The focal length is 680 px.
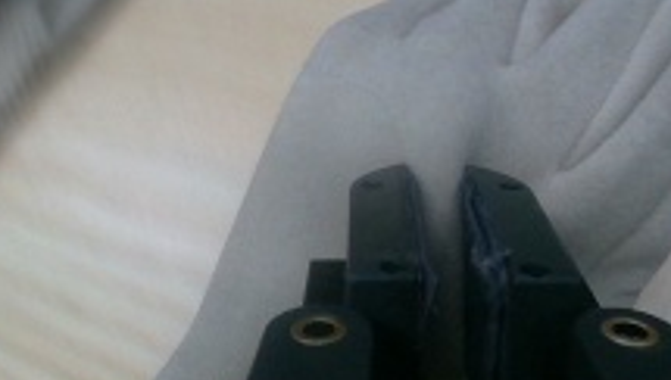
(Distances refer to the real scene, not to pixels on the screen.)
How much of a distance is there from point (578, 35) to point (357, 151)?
0.133ft

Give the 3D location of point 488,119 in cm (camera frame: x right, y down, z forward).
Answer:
(2.3, -1.1, 10.2)

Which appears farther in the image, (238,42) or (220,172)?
(238,42)

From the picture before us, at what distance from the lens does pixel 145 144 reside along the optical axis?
0.194 metres

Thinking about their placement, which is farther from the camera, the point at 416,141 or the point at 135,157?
the point at 135,157

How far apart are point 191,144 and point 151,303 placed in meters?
0.049

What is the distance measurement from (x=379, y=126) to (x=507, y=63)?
0.023 metres

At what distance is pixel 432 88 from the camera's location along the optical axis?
104 mm

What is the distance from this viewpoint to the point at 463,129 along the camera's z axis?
99 millimetres

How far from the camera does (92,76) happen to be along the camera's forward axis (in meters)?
0.211

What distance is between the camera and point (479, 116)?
10.1cm

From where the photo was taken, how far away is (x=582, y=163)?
0.104 meters

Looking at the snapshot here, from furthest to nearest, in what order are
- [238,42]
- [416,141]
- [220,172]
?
[238,42] → [220,172] → [416,141]

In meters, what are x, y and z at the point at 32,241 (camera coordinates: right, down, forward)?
(-0.078, 0.013, 0.179)

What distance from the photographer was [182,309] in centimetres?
16.5

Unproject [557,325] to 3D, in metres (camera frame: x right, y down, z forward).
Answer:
(0.021, 0.013, 0.064)

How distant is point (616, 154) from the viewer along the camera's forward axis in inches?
4.09

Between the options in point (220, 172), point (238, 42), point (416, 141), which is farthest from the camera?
point (238, 42)

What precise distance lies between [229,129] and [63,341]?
0.232ft

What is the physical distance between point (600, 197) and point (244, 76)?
12.9 centimetres

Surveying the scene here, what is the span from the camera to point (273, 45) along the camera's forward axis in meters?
0.213

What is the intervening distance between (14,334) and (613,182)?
0.455 ft

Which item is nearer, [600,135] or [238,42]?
[600,135]
